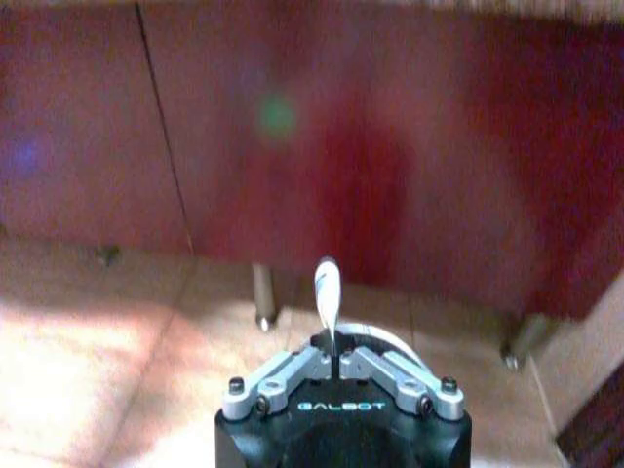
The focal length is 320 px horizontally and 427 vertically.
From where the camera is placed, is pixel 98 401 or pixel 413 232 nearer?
pixel 413 232

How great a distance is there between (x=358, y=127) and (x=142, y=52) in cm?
32.4

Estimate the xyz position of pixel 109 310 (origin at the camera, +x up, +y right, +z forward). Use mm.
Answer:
(-135, -529, 816)

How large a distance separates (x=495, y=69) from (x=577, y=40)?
0.089 metres

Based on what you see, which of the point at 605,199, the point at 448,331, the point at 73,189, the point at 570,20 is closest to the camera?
the point at 570,20

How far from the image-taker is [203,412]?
0.673 metres

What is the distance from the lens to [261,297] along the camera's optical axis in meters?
0.760

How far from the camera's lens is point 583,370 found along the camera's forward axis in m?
0.605

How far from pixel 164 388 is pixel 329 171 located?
52.0 centimetres

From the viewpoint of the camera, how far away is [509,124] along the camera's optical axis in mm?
441

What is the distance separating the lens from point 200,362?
0.742 m

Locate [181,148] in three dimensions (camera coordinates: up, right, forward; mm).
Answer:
(116, -223, 532)

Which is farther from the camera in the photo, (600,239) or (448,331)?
(448,331)

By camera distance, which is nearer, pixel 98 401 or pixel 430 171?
pixel 430 171

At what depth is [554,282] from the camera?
568 mm

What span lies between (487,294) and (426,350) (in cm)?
22.1

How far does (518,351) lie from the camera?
2.413 feet

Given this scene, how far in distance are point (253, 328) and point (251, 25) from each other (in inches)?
21.32

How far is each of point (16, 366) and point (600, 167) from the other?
115.9 centimetres

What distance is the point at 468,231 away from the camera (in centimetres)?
53.8

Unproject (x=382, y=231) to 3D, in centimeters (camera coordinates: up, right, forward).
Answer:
(1.2, 12.0, 56.0)

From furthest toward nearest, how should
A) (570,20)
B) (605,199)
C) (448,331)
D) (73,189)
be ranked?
(448,331)
(73,189)
(605,199)
(570,20)

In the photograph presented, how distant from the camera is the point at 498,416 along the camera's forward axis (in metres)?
0.685
